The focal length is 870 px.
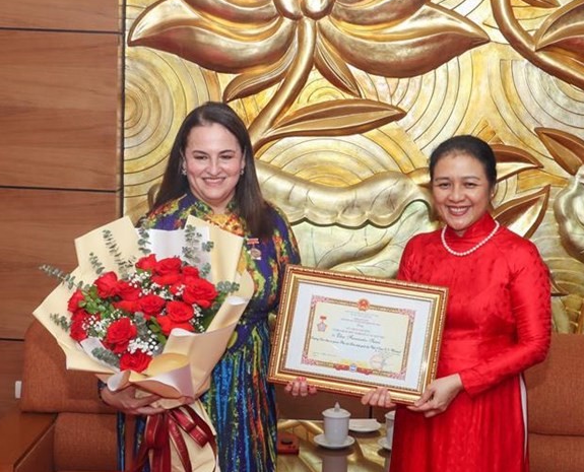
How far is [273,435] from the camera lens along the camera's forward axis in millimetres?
2138

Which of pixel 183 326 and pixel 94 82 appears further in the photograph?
pixel 94 82

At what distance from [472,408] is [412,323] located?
244 millimetres

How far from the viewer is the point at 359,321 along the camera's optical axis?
2148mm

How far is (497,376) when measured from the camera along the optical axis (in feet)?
6.57

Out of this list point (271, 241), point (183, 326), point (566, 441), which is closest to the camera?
point (183, 326)

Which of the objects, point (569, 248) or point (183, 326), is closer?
point (183, 326)

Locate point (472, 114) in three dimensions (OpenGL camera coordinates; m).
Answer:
(0.65, 0.44, -3.11)

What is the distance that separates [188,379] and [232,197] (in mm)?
514

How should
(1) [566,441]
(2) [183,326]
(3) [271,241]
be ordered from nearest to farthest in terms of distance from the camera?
1. (2) [183,326]
2. (3) [271,241]
3. (1) [566,441]

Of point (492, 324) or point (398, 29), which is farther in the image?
point (398, 29)

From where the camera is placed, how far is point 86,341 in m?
1.79

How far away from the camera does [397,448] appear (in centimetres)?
218

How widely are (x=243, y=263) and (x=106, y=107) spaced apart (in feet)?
4.42

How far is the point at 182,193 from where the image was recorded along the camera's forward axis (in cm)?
213

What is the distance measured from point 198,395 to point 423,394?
523mm

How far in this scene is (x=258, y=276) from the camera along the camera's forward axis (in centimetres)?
207

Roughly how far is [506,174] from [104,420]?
5.37 ft

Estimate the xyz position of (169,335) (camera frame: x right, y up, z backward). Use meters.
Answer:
(-0.25, -0.20, -1.79)

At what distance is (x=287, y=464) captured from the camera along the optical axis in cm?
249

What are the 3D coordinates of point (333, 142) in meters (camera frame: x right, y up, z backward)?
(0.15, 0.34, -3.14)

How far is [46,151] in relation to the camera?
125 inches

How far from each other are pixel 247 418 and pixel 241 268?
353 mm
